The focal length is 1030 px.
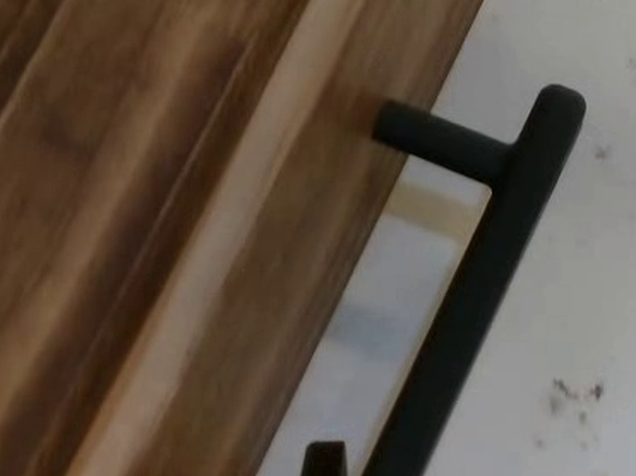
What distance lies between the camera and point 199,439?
27.7 centimetres

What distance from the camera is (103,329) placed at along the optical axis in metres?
0.240

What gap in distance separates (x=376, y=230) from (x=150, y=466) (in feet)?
0.475

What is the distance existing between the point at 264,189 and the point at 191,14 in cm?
4.4

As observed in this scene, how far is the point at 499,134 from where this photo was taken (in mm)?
371

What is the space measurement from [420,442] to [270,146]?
9.1cm

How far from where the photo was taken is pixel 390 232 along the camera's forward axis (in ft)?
1.212

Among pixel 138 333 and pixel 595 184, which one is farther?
pixel 595 184

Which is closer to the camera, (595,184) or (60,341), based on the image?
(60,341)

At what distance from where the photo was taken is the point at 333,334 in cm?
36.3

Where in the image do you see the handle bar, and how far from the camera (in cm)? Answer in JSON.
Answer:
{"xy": [458, 331], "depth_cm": 28.3}

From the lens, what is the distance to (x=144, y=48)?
9.86 inches

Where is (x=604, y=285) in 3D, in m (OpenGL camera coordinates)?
(0.097, -0.016, -0.348)

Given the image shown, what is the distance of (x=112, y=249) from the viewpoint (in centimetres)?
24.1

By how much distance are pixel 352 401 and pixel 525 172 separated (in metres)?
0.109

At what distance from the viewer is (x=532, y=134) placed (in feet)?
0.969

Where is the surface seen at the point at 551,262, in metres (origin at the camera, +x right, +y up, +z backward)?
(0.080, -0.009, -0.354)
